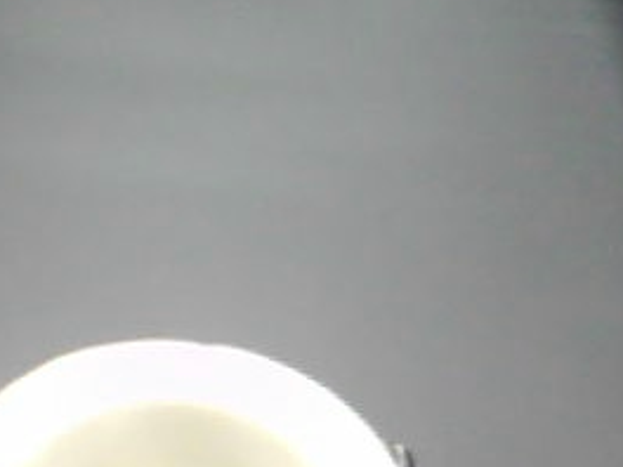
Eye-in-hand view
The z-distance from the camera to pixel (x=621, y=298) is 170 cm.
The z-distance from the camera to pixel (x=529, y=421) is 153 cm.
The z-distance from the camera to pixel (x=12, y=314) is 153 cm.
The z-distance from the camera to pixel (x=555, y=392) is 156 cm.
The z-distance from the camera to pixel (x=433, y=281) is 167 cm.
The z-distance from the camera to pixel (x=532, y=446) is 150 cm.
